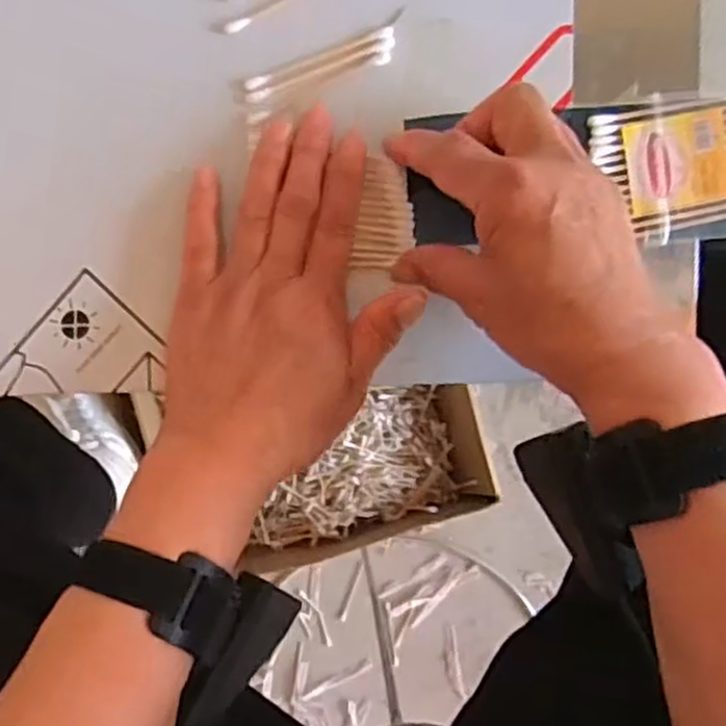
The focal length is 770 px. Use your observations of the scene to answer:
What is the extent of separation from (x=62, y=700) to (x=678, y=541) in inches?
8.87

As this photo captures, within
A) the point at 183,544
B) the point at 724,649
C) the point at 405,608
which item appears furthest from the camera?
the point at 405,608

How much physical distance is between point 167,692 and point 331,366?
5.83 inches

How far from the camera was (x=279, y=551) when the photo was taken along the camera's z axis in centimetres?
78.9

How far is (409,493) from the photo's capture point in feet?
2.587

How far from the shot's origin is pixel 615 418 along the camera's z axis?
0.291 meters

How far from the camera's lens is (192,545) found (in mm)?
295

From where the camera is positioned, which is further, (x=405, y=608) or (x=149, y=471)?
(x=405, y=608)

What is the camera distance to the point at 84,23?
368 millimetres

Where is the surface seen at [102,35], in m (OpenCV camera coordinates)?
(-0.124, -0.153, 0.368)

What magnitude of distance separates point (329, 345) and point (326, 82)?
125 millimetres

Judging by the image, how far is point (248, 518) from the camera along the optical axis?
31.7cm

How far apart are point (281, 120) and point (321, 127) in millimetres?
19

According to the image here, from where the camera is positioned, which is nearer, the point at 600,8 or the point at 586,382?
the point at 586,382

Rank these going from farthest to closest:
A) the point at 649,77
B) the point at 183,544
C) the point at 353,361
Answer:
the point at 649,77, the point at 353,361, the point at 183,544

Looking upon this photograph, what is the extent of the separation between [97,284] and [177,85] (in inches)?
3.94

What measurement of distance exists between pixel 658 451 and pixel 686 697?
8.6 cm

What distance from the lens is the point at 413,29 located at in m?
0.372

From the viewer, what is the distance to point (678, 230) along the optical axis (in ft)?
1.234

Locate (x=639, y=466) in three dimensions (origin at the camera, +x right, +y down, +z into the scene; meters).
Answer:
(0.096, 0.037, 0.278)

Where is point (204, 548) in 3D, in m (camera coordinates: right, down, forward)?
(-0.064, 0.075, 0.299)

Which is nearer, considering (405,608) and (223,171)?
(223,171)

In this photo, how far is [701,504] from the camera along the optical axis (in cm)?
27.1
